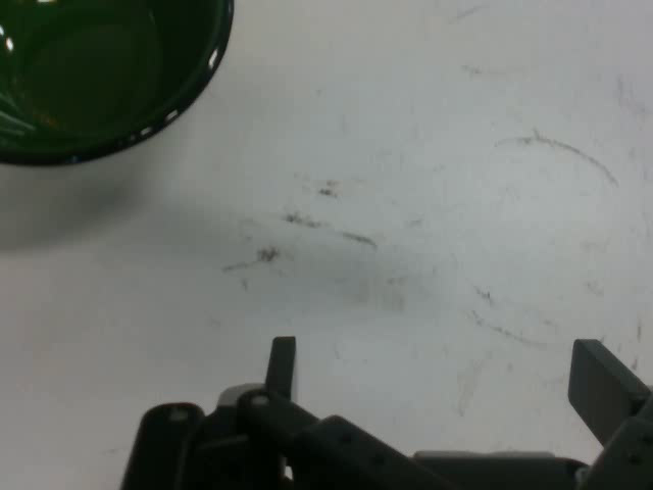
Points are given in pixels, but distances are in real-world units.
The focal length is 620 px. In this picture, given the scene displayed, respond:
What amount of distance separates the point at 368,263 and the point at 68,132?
146mm

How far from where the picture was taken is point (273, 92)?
0.974 ft

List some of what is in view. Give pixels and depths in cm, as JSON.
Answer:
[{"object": "bowl", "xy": [97, 77], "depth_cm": 28.7}]

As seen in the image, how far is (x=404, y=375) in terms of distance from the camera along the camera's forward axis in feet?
0.88

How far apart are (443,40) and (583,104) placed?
7.6cm

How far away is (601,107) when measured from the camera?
30.8 centimetres

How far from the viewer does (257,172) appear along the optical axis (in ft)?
0.94

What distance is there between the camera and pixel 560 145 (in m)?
0.30

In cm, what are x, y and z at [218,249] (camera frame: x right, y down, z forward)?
(-4.8, 0.2, 27.6)

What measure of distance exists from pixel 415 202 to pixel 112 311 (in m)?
0.14

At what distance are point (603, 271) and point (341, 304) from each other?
0.12 metres

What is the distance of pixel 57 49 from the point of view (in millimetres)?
288

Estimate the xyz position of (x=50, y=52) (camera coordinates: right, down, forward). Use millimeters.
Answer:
(-128, -89, 288)

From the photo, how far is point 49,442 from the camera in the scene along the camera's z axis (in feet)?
0.82

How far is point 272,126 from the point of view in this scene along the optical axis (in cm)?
29.2
